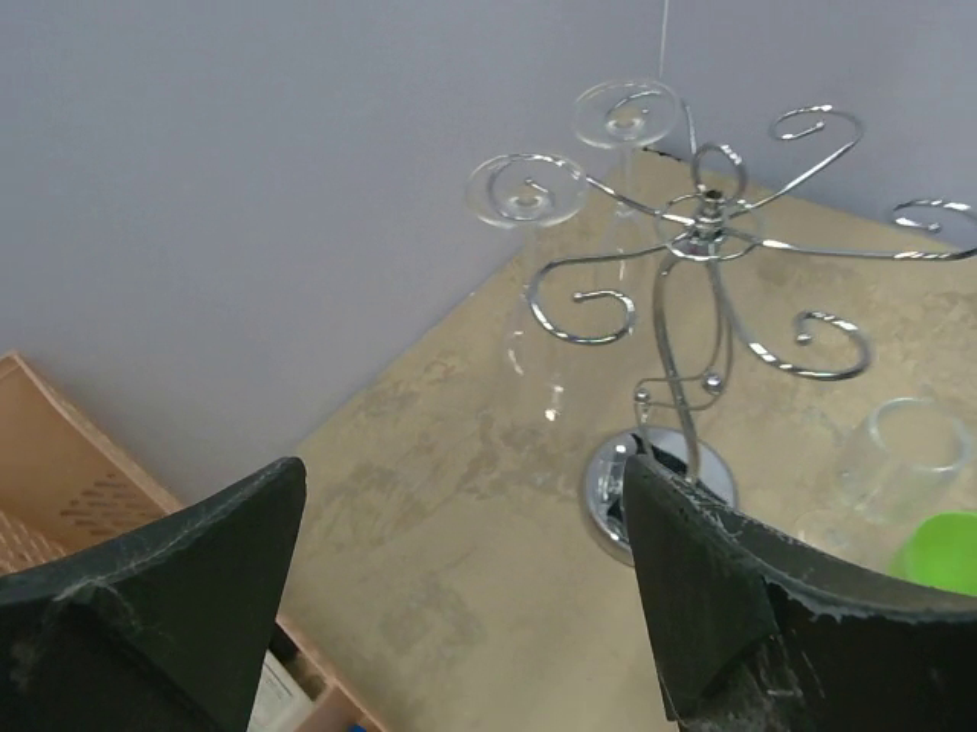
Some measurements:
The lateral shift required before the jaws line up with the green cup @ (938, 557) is 30 centimetres right.
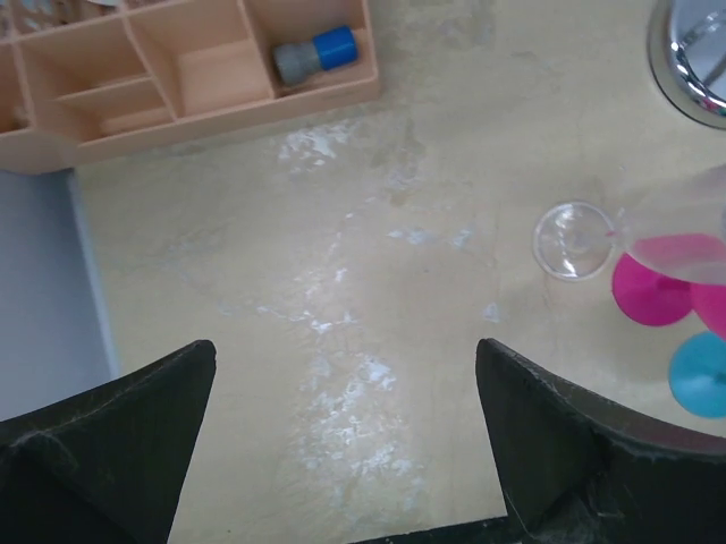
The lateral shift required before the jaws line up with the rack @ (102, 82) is 20 centimetres left.
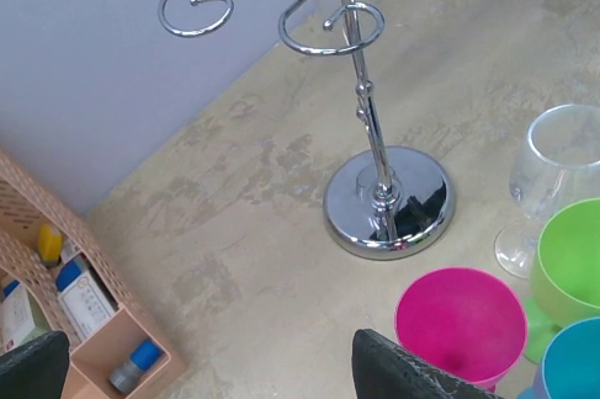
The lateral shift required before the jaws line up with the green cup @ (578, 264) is 28 centimetres right.
